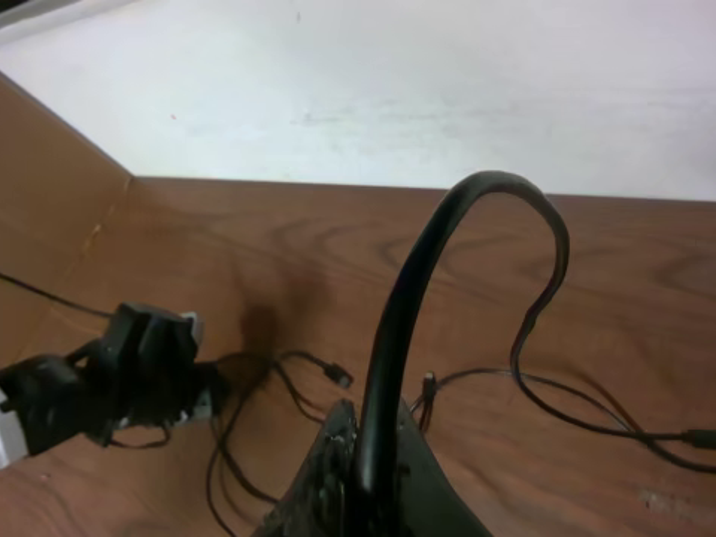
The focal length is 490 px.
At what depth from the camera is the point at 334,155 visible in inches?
27.68

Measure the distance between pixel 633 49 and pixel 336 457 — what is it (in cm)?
44.2

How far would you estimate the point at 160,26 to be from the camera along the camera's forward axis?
586 millimetres

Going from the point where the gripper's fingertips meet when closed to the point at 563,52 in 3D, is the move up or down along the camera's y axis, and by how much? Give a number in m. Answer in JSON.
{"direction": "up", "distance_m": 0.221}

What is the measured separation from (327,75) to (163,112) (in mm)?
358

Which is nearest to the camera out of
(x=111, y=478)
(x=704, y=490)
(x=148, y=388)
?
(x=704, y=490)

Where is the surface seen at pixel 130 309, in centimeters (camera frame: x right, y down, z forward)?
(-22.3, 4.0, 47.2)

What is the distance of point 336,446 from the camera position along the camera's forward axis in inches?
2.82

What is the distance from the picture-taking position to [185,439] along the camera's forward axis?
2.189 ft

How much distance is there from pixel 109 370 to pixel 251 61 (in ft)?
1.26

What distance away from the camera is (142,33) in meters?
0.61

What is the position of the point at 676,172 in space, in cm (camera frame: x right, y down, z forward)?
(32.4, -9.8, 48.9)

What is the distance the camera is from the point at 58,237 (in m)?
1.00

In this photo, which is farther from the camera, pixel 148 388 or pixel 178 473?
pixel 178 473

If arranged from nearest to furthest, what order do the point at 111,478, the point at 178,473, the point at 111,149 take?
the point at 178,473, the point at 111,478, the point at 111,149

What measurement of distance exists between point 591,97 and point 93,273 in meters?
0.94

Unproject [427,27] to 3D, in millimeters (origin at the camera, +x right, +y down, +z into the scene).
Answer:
(64, -223, 444)

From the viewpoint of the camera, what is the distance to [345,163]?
2.328 ft

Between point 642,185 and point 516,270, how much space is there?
0.526ft

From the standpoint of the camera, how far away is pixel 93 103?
0.84 metres

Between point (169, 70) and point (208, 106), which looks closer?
point (169, 70)

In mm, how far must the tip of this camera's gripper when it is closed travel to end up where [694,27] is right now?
420

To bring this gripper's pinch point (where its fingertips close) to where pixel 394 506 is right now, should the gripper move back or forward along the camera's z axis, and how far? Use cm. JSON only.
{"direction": "back", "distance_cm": 3.5}

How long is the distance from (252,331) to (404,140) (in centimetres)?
34.5

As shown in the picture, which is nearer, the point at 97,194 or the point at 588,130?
the point at 588,130

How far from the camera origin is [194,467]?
2.096 feet

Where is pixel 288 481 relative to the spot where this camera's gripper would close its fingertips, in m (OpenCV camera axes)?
(-0.081, 0.216, 0.474)
